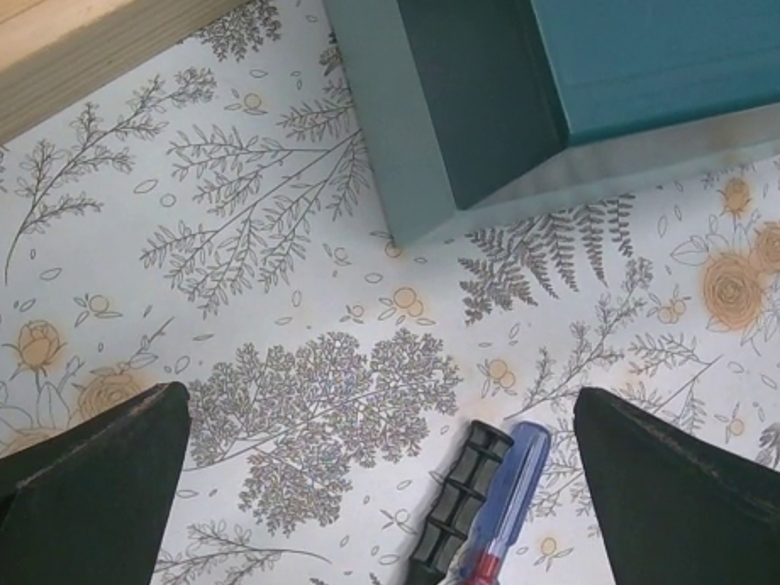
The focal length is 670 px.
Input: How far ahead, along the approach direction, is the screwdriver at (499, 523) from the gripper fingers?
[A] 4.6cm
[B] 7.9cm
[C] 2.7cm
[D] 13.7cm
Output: [A] 4.6cm
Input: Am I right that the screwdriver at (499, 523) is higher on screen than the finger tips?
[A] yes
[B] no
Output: [B] no
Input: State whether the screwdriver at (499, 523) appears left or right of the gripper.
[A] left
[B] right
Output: [B] right
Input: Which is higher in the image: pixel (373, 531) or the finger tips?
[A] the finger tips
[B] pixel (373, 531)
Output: [A] the finger tips
